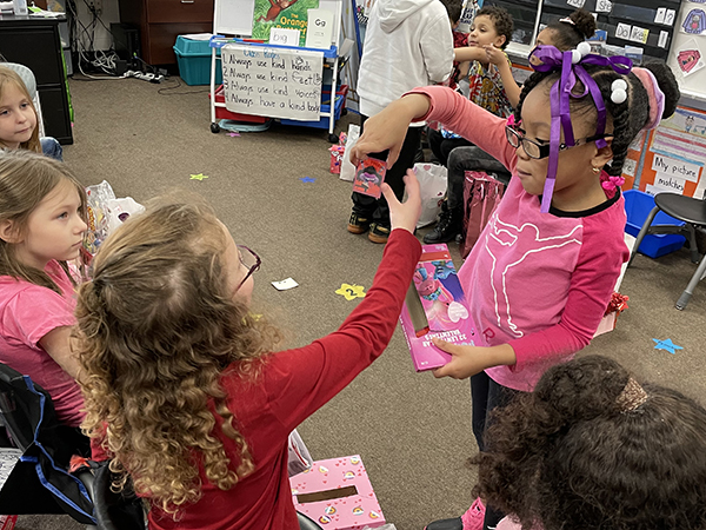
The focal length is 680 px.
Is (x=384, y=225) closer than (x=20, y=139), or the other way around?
(x=20, y=139)

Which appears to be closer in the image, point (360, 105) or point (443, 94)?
point (443, 94)

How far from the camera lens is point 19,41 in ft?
13.3

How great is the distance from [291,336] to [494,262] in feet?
1.47

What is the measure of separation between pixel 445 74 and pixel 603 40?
1040 mm

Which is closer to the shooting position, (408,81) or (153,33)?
(408,81)

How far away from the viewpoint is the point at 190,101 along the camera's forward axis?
5.52m

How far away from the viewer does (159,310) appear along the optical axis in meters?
0.90

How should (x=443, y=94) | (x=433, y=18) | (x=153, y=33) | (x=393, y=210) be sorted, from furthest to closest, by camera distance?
(x=153, y=33) > (x=433, y=18) > (x=443, y=94) > (x=393, y=210)

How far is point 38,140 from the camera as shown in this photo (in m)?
2.27

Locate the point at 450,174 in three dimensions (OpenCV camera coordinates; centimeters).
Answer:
(49, -46, 346)

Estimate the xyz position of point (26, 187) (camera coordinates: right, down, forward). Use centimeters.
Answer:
(-71, -17, 147)

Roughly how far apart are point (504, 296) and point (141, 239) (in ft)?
2.35

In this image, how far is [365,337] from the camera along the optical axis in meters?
1.06

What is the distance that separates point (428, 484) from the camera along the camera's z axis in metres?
2.00

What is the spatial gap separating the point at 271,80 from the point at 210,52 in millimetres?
1555

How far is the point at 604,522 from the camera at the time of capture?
735 millimetres

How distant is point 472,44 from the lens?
3.29 meters

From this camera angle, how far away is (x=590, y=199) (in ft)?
4.06

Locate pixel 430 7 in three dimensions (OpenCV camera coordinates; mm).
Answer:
(349, -1167, 3078)

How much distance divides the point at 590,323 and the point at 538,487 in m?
0.52

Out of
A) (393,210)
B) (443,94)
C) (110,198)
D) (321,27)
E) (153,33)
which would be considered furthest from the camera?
(153,33)

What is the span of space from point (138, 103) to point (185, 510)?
4.93 meters
